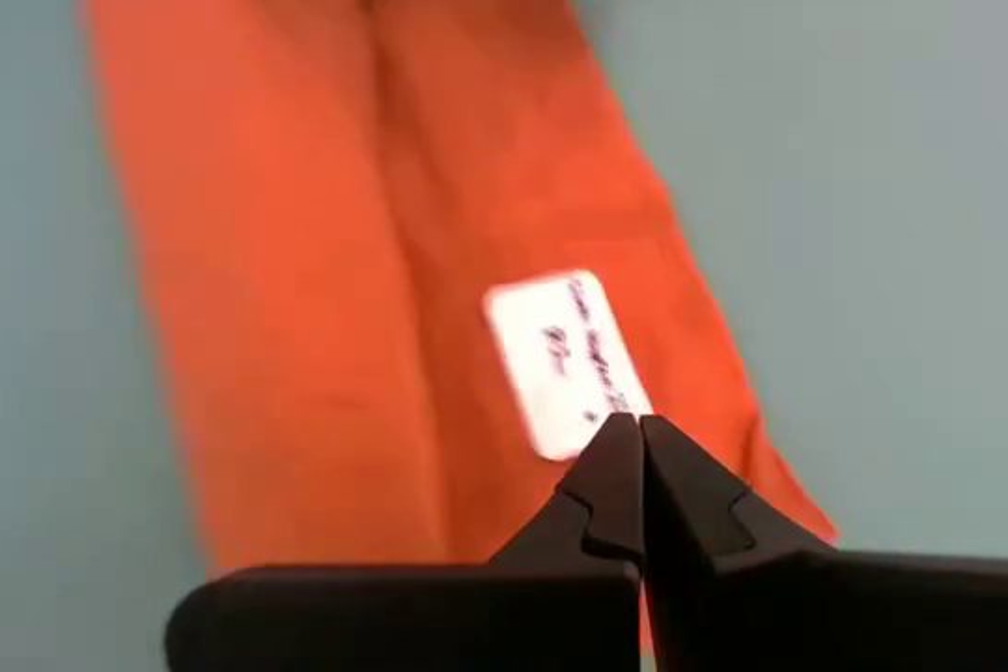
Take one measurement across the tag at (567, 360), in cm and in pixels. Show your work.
Real size: about 4.1 cm
Endpoints: (510, 382), (622, 339)
Size in pixels = sqrt((622 - 510)^2 + (382 - 339)^2) = 120 px
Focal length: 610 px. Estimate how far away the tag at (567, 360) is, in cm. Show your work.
Depth = focal length * real size / size in pixels = 610 * 4.1 / 120 = 20.8 cm
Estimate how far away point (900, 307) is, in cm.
24.9
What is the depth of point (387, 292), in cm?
18.7
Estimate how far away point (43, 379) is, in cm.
15.1
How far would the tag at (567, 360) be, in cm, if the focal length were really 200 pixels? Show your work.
Depth = focal length * real size / size in pixels = 200 * 4.1 / 120 = 6.8 cm
